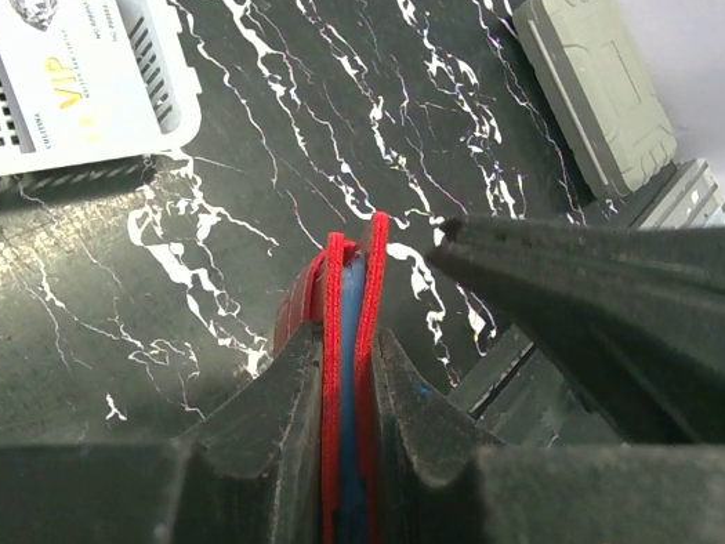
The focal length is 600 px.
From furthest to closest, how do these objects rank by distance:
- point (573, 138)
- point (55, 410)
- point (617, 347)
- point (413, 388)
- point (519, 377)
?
point (573, 138) > point (519, 377) > point (55, 410) > point (617, 347) > point (413, 388)

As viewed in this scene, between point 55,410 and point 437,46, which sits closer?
point 55,410

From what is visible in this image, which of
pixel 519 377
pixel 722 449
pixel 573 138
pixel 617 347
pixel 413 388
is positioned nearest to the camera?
pixel 722 449

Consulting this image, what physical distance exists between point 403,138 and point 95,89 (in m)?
0.226

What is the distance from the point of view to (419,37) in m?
0.483

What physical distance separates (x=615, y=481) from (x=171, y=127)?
325mm

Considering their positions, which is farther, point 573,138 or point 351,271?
point 573,138

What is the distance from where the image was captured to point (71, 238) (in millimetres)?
306

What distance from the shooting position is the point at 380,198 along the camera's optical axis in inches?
16.95

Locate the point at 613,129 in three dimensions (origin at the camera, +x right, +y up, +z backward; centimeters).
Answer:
(23.0, 13.1, -54.4)

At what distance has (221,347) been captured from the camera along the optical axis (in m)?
0.344

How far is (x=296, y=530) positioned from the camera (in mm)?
75

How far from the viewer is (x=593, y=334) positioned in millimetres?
126

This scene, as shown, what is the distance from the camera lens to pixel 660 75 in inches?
27.60

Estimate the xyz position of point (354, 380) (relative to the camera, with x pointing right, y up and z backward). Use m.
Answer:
(-0.002, -0.022, -0.122)

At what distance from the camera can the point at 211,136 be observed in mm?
363

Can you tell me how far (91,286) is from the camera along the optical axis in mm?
308

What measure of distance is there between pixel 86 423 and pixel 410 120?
1.013 ft

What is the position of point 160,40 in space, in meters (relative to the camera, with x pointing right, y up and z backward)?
(-0.107, 0.123, -0.314)

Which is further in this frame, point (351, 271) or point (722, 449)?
point (351, 271)

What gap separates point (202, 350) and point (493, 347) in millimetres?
238

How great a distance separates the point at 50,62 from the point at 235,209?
0.409 ft

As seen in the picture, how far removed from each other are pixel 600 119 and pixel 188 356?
41.6 centimetres
